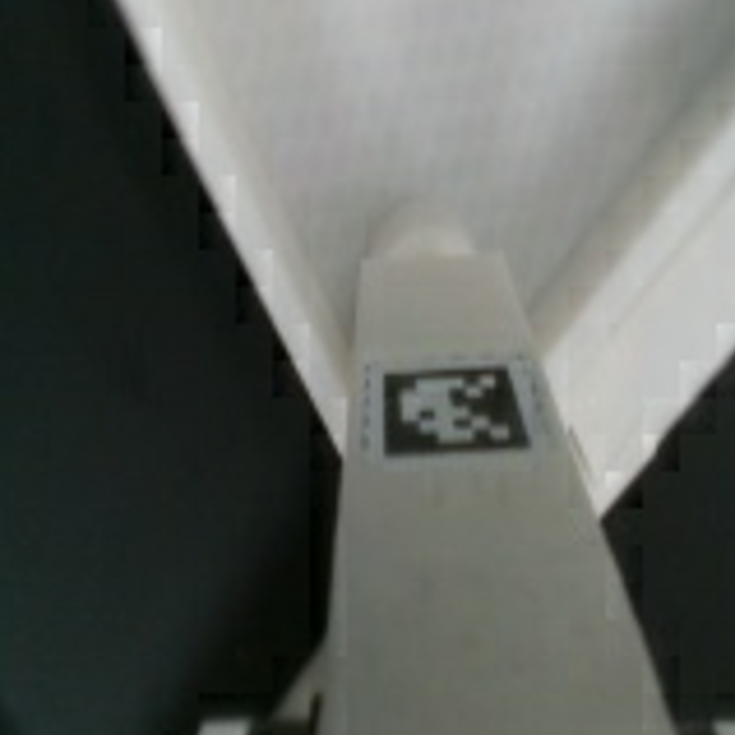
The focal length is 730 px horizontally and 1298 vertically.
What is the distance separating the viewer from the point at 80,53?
0.189 metres

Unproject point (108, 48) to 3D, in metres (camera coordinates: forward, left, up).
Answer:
(0.189, 0.064, 0.044)

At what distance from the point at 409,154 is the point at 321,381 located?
4.4 centimetres

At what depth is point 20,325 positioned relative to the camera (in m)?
0.199

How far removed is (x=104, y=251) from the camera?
0.196m

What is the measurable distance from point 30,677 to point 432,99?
5.70 inches

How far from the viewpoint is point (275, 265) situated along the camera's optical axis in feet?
0.555

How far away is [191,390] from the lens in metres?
0.202

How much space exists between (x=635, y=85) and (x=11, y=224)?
16.2 centimetres

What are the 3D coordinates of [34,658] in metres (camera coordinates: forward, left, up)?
(0.214, 0.093, -0.046)

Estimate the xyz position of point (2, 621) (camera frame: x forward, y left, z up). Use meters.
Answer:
(0.212, 0.101, -0.040)

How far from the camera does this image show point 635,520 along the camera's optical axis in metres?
0.209

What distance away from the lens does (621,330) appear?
0.172 metres

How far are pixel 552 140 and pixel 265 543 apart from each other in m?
0.101

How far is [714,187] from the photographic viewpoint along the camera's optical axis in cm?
16.7

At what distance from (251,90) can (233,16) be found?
0.42 inches

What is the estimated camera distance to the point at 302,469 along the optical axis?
0.675 feet

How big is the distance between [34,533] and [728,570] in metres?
0.199
